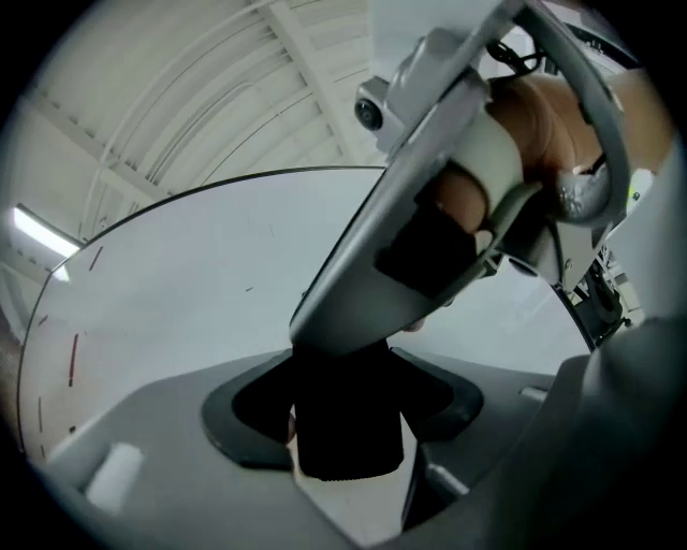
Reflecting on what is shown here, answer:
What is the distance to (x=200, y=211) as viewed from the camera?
0.631 ft

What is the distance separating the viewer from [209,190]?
23.9cm

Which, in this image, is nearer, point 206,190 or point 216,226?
point 216,226

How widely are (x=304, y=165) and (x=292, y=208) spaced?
1.563 m

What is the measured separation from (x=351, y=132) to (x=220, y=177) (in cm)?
131.2

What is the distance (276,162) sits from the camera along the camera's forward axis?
1.251 meters

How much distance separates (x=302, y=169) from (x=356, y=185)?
0.147 meters

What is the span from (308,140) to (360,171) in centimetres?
133.9

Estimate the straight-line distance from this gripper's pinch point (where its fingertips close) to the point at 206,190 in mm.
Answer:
370

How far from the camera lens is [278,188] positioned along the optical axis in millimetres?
251

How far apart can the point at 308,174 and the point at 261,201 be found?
5.68 inches

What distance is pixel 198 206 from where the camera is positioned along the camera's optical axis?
0.655ft

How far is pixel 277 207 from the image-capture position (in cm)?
21.2

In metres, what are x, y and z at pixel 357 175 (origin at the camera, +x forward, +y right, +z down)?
(0.341, 0.035, -0.224)

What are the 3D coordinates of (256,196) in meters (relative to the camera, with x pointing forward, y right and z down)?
(0.229, -0.140, -0.124)

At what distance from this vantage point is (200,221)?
177mm

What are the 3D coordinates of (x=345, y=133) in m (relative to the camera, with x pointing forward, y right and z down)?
(1.165, 0.019, -1.219)

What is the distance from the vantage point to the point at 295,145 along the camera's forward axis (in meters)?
1.214

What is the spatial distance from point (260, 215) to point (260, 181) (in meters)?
0.137

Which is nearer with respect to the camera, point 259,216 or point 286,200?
point 259,216

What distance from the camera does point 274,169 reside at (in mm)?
1287

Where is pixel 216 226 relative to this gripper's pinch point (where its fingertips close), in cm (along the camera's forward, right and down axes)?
(6.5, -17.3, -11.4)
